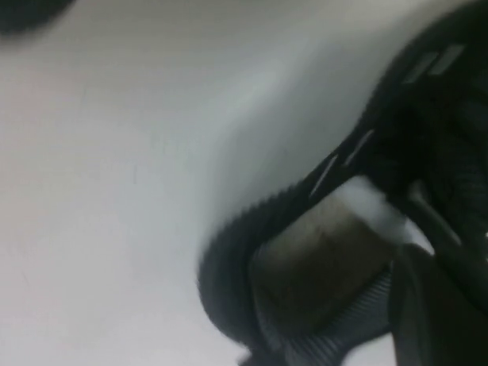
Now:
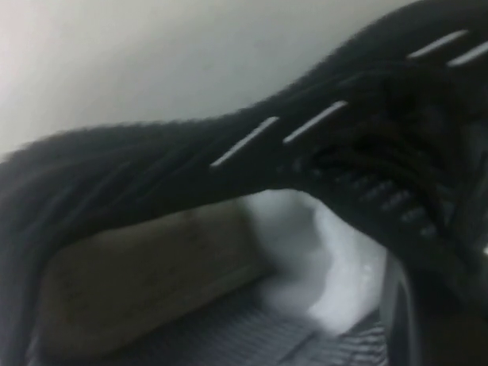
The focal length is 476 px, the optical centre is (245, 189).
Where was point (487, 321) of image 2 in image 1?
on the gripper
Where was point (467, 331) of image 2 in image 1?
on the gripper
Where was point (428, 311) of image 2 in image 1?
on the gripper
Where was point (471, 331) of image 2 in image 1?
on the gripper
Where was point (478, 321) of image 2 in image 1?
on the gripper
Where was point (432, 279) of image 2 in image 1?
on the gripper
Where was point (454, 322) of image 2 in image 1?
on the gripper
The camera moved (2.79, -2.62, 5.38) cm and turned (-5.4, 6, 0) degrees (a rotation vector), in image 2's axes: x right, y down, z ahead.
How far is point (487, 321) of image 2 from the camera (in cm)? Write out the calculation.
Same point in image 1: it moves with the camera, so can't triangulate
Depth ≈ 8.2 cm
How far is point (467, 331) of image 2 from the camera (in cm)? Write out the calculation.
Same point in image 1: it moves with the camera, so can't triangulate
Depth ≈ 7.8 cm
